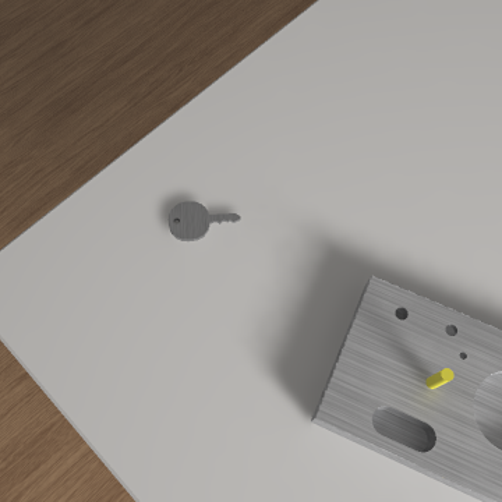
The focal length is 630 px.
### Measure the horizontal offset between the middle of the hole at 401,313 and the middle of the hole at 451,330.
29 millimeters

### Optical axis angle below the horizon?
69°

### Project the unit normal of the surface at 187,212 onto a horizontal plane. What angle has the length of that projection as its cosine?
89°

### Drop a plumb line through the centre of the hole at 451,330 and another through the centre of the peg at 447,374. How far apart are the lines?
33 millimeters

